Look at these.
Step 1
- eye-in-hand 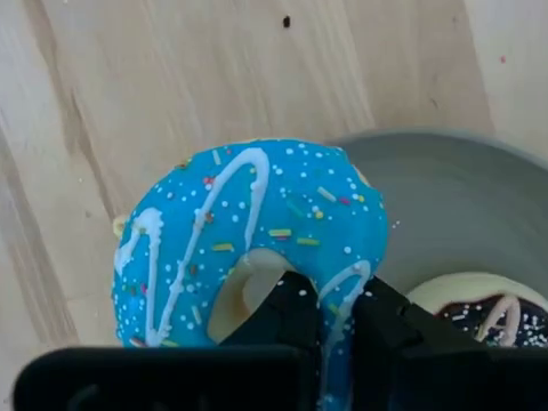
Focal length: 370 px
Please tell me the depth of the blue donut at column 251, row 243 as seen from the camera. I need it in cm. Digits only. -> 8.8
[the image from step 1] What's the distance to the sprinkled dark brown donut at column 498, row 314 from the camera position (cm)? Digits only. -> 14.5
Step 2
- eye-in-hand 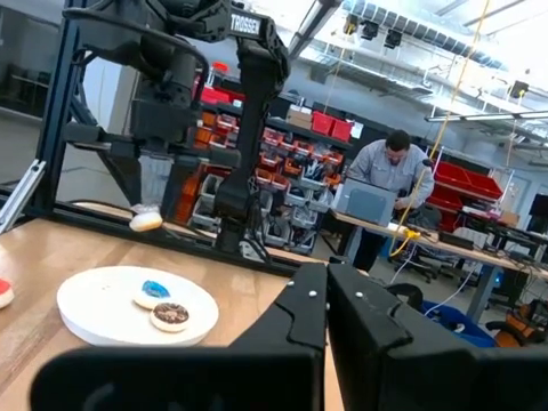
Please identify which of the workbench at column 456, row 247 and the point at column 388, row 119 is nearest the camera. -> workbench at column 456, row 247
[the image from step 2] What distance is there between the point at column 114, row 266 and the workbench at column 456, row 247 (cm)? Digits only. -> 232.1
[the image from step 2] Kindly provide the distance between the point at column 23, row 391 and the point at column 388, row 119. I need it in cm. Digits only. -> 490.0
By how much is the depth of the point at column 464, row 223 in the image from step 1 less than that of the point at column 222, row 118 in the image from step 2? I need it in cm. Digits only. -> 230.6
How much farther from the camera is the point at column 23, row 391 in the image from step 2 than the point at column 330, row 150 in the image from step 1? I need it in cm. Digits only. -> 22.5
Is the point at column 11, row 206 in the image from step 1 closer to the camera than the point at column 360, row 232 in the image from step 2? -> Yes
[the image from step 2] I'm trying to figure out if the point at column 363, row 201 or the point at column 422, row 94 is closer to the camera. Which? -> point at column 363, row 201
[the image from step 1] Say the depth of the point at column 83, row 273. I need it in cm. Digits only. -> 20.8
